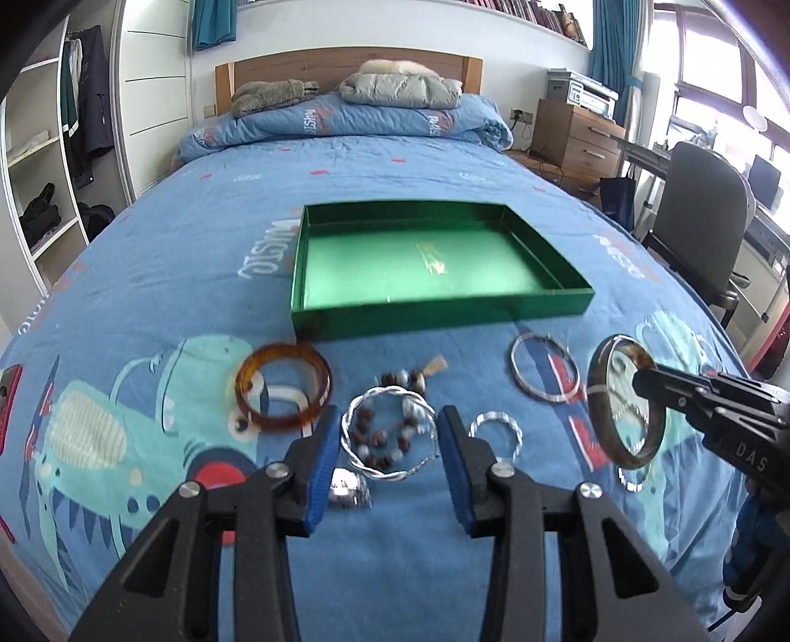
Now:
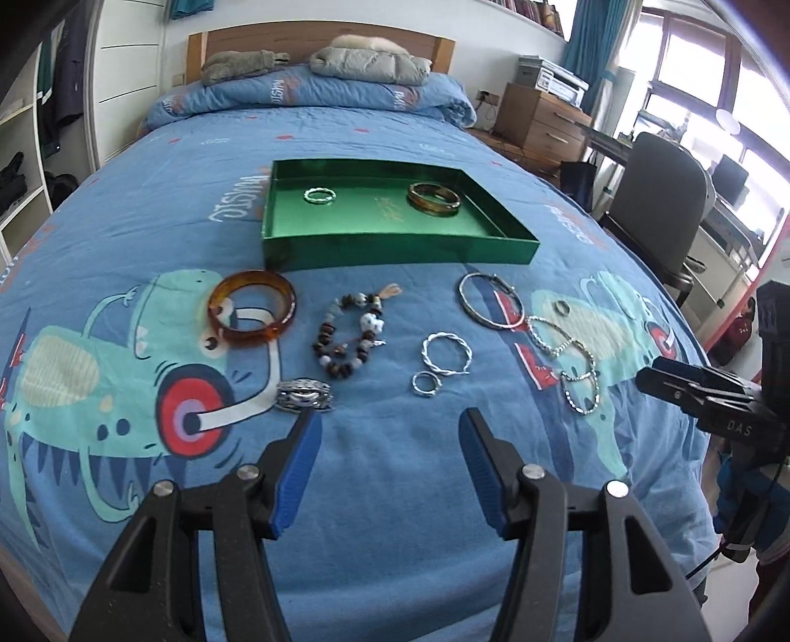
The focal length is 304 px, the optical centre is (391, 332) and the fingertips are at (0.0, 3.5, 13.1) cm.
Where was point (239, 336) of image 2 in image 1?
[269, 422]
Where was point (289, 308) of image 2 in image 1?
[324, 388]
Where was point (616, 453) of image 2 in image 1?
[661, 526]
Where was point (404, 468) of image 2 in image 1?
[442, 567]
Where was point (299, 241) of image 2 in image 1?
[334, 310]
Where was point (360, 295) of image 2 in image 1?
[402, 372]
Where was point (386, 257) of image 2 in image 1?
[430, 321]
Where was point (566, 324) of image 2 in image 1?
[622, 384]
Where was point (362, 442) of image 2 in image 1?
[400, 541]
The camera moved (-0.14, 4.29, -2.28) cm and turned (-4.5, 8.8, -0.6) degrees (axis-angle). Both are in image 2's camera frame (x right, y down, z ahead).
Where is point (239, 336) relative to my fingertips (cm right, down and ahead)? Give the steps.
Same point in image 1: (269, 422)
Lens distortion: too large to triangulate
Estimated depth ≈ 20.3 cm
Right of the camera ≈ -11.1 cm
Down from the camera ≈ 0.3 cm
From the fingertips = (right, down, depth) − fingertips = (-11.1, 0.3, 20.3) − (0.0, 3.5, 13.1) = (-11.1, -3.2, 7.2) cm
Is that point where the fingertips would close? no
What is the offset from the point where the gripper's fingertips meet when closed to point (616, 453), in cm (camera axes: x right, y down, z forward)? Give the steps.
Same point in image 1: (661, 526)
Lens distortion: too large to triangulate
Estimated depth ≈ 20.0 cm
Right of the camera ≈ 20.2 cm
Down from the camera ≈ 10.8 cm
From the fingertips = (right, down, depth) − fingertips = (20.2, 10.8, 20.0) − (0.0, 3.5, 13.1) = (20.2, 7.3, 6.9) cm
Is that point where the fingertips would close? no
